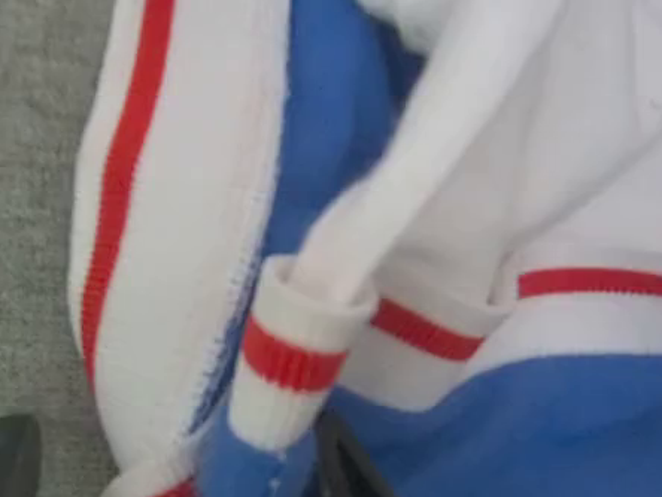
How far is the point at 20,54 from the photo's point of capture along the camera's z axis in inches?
3.99

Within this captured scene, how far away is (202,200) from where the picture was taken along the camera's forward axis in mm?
96

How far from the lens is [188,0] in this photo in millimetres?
104

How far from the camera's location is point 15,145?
10.0cm

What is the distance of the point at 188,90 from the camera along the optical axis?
0.101 meters

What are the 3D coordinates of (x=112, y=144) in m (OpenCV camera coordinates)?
(-0.030, -0.015, 0.101)

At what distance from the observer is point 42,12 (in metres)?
0.103

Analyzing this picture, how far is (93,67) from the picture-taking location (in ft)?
0.349

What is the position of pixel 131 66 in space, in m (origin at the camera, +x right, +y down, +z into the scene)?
(-0.028, -0.026, 0.103)

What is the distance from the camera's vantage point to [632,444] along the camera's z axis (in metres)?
0.139

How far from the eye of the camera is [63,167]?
0.103 meters
